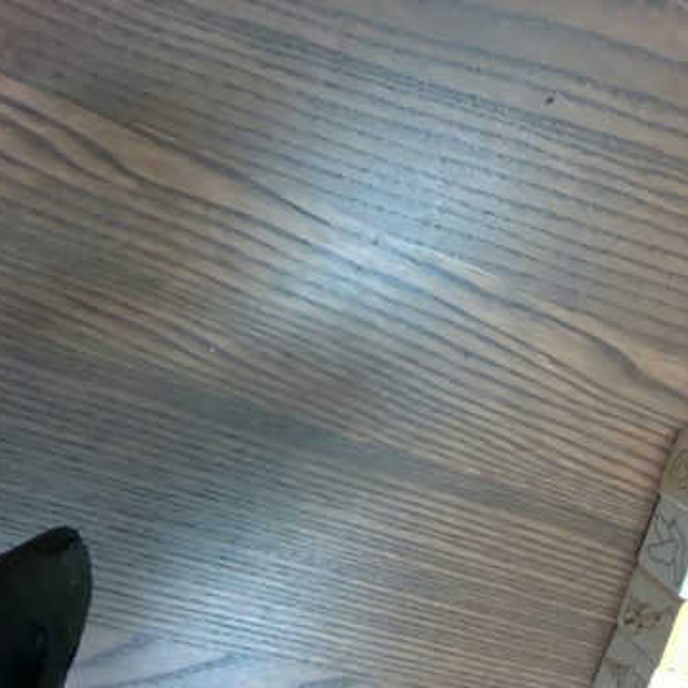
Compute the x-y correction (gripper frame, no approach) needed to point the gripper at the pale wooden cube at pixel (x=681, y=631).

right by 0.108 m / down by 0.133 m

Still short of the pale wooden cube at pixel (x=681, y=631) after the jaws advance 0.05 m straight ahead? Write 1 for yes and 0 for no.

1

